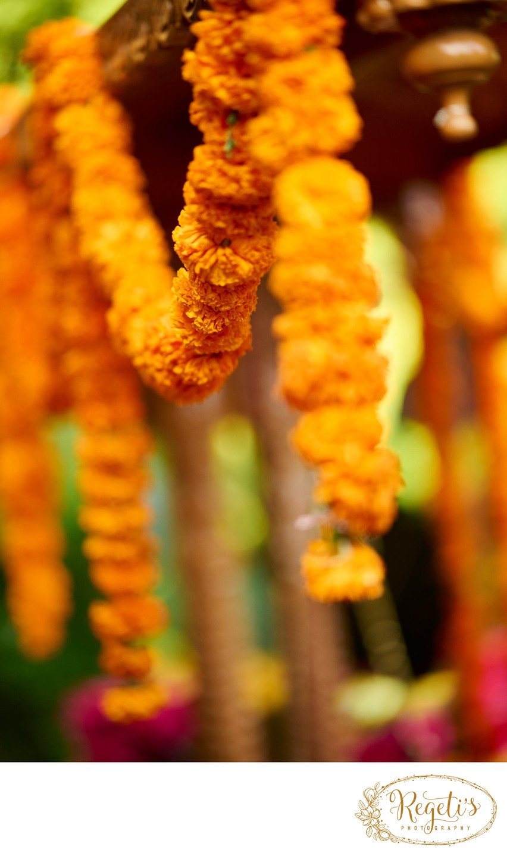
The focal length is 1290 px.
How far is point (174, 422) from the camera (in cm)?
131.9
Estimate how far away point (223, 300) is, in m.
0.790
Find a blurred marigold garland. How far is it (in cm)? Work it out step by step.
Pixel: (97, 396)
Edge pixels: (46, 25), (138, 714)
Size in pixels = sqrt((138 - 46)^2 + (714 - 25)^2) = 695 px
Physical size: about 54.0 cm
Distance from the camera = focal length * physical size / size in pixels = 1290 * 54.0 / 695 = 100.2 cm
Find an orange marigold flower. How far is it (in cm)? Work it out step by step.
Pixel: (300, 133)
Edge pixels: (249, 144), (360, 119)
Size in pixels = sqrt((360 - 249)^2 + (144 - 119)^2) = 114 px
Physical size: about 6.4 cm
Distance from the camera = focal length * physical size / size in pixels = 1290 * 6.4 / 114 = 72.4 cm
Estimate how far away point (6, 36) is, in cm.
99.4
